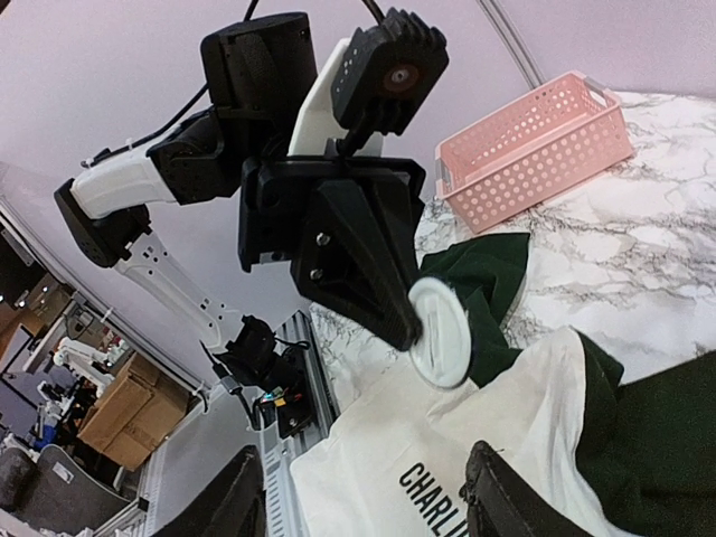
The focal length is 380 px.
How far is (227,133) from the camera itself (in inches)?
9.69

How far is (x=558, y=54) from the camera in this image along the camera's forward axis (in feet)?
1.993

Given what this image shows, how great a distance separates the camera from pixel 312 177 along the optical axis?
0.550ft

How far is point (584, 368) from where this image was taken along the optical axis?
8.15 inches

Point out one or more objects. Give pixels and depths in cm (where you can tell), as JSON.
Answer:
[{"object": "basket", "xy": [537, 139]}, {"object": "garment", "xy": [448, 449]}, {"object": "brooch", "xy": [439, 331], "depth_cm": 13.3}]

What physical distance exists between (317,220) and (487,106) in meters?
0.711

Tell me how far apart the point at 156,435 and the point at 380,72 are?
37.33 inches

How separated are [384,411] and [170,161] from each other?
33.9 centimetres

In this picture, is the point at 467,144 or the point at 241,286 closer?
the point at 467,144

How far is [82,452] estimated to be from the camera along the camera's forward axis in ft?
8.800

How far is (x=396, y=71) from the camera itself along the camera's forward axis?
135mm

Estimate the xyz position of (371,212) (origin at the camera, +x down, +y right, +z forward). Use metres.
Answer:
(-0.025, 0.006, 0.173)

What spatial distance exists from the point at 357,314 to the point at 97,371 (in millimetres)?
1352

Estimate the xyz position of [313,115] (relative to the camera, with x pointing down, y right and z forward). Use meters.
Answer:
(-0.072, -0.022, 0.171)

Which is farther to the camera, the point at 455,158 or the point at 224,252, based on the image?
the point at 224,252

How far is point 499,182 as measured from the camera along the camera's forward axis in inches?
18.91

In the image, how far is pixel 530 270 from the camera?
0.425 m

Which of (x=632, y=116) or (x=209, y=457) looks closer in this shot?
(x=632, y=116)
